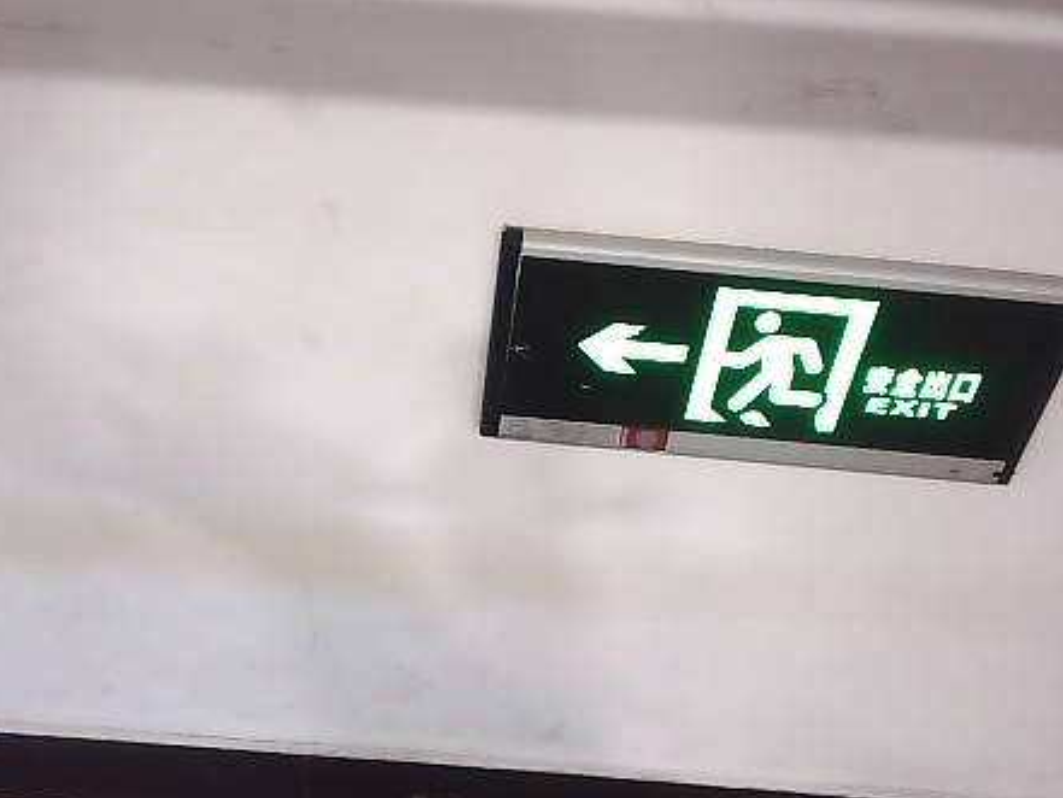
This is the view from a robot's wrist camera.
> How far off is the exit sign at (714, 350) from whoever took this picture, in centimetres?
72.6cm
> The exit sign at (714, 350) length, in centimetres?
37.4cm
